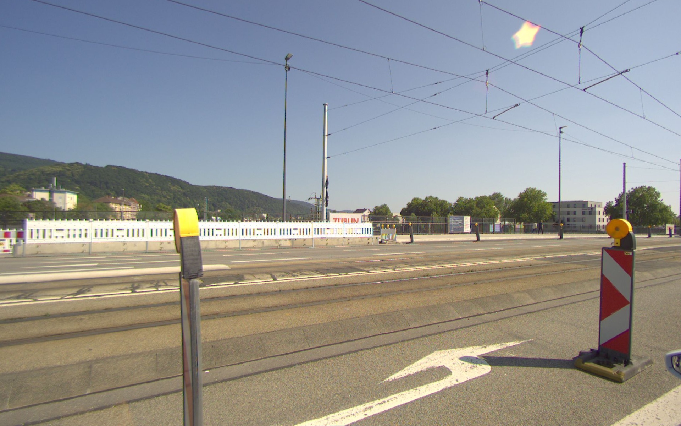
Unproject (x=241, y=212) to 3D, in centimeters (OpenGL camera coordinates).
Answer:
(-786, 23, -2707)

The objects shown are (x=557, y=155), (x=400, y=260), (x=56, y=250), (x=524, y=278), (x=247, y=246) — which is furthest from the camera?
(x=557, y=155)

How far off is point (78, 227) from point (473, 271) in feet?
52.8

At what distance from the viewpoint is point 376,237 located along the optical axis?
2722 centimetres

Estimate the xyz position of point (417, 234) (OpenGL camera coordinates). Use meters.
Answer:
(6.61, -1.63, -30.89)

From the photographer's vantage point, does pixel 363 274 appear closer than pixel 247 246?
Yes

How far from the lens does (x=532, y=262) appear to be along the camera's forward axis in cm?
1012

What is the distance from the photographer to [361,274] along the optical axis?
305 inches

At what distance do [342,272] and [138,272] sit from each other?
4.53 metres

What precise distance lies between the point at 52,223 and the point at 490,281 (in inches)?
674

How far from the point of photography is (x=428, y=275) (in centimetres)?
770

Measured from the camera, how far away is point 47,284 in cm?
638

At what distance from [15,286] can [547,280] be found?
10.1m

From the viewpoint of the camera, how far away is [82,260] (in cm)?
1177

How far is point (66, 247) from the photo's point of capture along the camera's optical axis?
1486 cm

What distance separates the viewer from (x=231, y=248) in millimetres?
17197

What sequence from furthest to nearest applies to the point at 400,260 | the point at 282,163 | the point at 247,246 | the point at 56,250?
the point at 282,163 → the point at 247,246 → the point at 56,250 → the point at 400,260

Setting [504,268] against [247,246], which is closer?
[504,268]

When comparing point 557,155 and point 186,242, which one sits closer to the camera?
point 186,242

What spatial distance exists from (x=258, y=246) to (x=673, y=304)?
1604cm

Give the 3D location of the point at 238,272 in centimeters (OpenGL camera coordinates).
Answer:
(-244, -126, -812)

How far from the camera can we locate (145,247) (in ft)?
53.7

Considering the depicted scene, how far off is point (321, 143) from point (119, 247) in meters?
14.4
